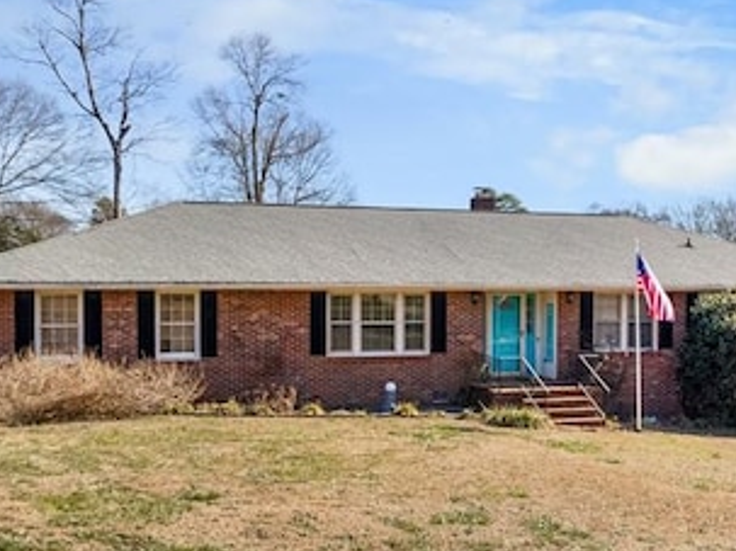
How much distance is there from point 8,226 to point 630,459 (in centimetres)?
3219

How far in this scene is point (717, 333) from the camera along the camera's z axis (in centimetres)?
1845

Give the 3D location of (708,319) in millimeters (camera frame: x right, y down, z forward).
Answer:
(7115, 923, 18777)

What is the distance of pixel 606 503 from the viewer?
9.47 m

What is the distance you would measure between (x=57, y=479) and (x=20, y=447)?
7.60 ft

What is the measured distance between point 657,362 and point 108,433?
1166 cm

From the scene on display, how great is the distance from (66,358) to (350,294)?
17.6 feet

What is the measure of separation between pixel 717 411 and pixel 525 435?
6.05 metres

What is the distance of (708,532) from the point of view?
27.6 feet

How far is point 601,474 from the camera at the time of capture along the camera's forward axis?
11.1 m

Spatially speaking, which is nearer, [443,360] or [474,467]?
[474,467]

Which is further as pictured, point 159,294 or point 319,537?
point 159,294

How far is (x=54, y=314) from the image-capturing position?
55.7 feet

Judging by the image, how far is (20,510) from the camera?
876 centimetres

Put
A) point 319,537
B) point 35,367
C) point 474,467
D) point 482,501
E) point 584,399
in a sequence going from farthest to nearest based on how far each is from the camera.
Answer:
1. point 584,399
2. point 35,367
3. point 474,467
4. point 482,501
5. point 319,537

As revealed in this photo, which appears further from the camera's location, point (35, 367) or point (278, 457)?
point (35, 367)

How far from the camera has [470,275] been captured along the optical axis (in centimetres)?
1876

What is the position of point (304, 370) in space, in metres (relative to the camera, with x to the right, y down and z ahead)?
(-1.20, 1.85, 17.90)

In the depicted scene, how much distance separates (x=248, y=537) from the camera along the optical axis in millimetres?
7972

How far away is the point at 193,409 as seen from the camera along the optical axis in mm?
16366

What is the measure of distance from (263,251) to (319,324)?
2.12 metres

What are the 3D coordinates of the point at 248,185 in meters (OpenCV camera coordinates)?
(-5.53, -4.19, 43.83)

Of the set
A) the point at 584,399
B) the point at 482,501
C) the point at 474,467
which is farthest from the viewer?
the point at 584,399
